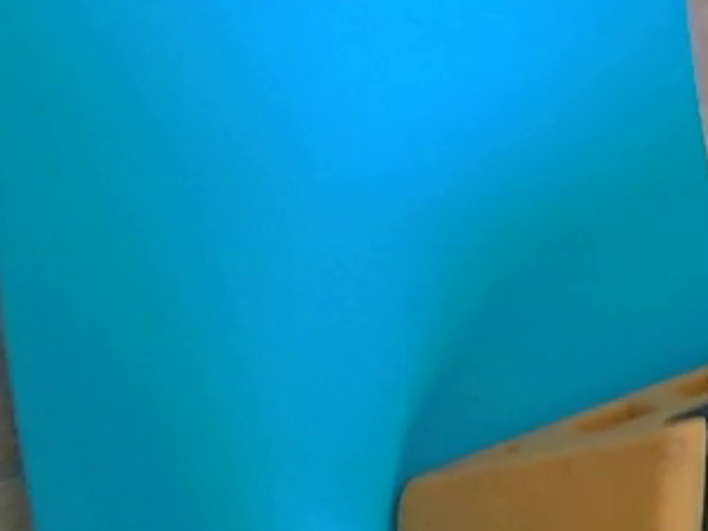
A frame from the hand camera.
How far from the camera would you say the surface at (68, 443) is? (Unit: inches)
4.2 in.
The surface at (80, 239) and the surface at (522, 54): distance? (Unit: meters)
Estimated: 0.071 m.
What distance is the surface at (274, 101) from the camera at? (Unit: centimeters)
Maybe 12.0 cm.
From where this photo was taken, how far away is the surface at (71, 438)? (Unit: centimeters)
I'd say 10.6 cm.
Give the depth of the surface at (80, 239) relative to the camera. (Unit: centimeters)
Somewhere near 10.7 cm.
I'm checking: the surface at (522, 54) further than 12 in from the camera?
no
